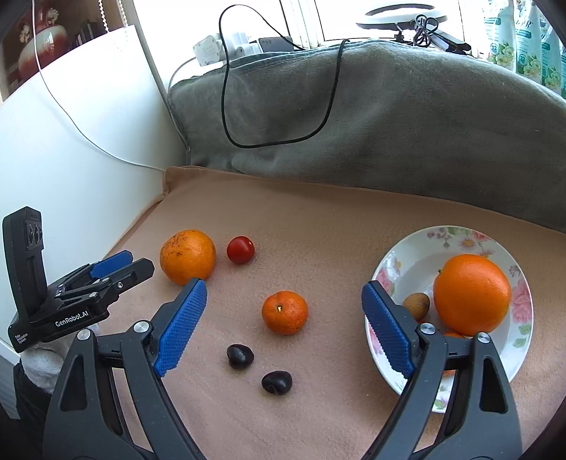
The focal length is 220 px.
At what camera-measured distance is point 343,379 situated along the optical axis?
0.149m

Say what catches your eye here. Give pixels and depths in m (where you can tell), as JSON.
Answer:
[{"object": "ring light", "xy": [400, 15]}, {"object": "grey blanket", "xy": [389, 130], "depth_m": 0.192}, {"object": "floral plate", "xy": [451, 235], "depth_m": 0.181}]

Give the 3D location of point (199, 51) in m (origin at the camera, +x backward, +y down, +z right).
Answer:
(-0.277, -0.311, -0.147)

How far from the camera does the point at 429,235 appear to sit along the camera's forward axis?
0.188 m

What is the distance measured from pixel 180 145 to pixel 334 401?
50.6cm

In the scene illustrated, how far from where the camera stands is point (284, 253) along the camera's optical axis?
0.256 m

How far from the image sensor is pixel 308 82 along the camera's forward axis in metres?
0.208

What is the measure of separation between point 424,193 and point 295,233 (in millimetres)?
170

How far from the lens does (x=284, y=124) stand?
262 mm

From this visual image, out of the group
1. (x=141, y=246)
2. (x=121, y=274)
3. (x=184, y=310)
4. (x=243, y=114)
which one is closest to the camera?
(x=184, y=310)

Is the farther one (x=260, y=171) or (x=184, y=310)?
(x=260, y=171)

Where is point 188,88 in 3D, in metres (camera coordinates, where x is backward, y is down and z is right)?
(-0.307, -0.246, -0.167)

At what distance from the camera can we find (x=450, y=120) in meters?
0.150

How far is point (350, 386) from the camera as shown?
0.143m

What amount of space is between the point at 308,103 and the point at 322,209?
13.5 centimetres

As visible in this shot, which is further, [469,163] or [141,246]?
[141,246]

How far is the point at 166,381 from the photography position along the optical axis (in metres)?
0.168

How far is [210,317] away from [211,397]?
8.9 cm
